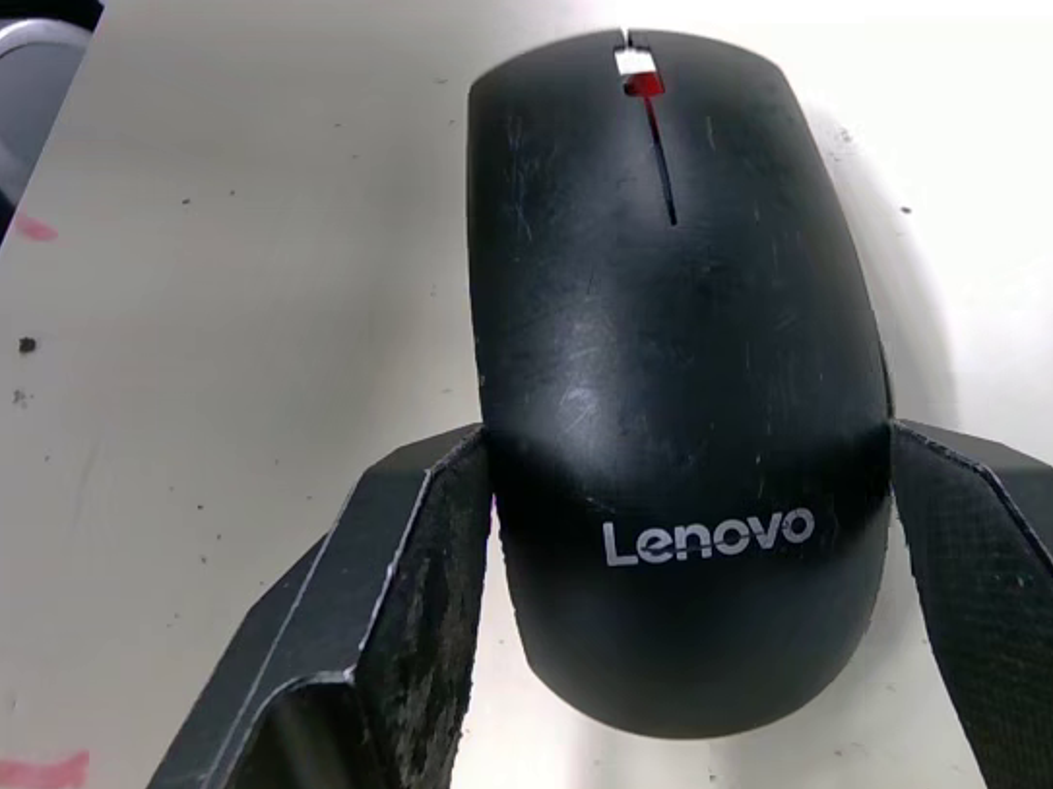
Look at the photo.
The true width of the smooth black plastic mouse cover is 0.054 meters.
Taking its longest dimension, the smooth black plastic mouse cover measures about 0.101 meters.
The camera is separated from the smooth black plastic mouse cover by 0.090 meters.
